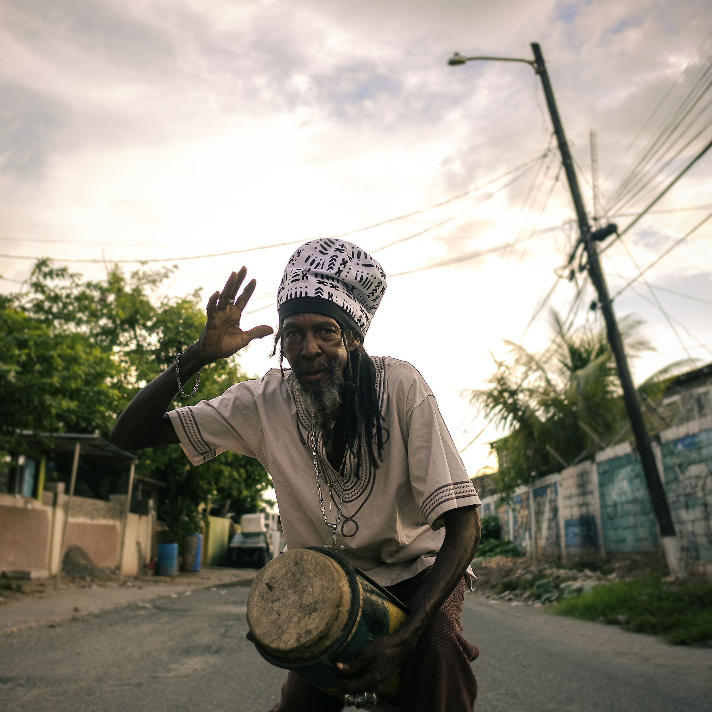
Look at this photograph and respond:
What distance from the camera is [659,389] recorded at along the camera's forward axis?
54.5 feet

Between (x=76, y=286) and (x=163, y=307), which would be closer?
(x=76, y=286)

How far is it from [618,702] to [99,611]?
25.7 feet

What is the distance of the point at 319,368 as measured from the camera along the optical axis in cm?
218

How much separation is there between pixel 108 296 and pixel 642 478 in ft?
71.1

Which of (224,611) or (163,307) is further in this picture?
(163,307)

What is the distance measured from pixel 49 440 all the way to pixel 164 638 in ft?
17.9

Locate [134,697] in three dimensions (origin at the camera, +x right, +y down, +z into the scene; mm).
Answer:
(-1460, 2246, 4617)

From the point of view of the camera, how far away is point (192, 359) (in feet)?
7.61

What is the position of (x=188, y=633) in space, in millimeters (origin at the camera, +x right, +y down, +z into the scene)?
(-1842, 3060, 7738)

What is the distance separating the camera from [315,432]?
2.22m

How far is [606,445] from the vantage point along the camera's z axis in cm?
1579

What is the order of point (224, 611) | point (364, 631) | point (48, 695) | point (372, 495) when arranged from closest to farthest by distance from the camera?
point (364, 631) → point (372, 495) → point (48, 695) → point (224, 611)

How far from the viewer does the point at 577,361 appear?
59.9 feet

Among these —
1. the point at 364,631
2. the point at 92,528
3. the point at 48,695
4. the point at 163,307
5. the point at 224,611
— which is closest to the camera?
the point at 364,631

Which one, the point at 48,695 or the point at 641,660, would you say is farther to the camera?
the point at 641,660

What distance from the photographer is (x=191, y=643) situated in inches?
275

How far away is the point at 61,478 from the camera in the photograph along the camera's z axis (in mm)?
21016

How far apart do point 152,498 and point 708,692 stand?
22814 millimetres

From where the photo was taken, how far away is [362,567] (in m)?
2.14

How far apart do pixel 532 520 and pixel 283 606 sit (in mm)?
18872

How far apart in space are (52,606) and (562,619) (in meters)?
7.18

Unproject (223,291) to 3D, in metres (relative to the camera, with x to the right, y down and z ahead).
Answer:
(-0.45, -0.22, 2.36)
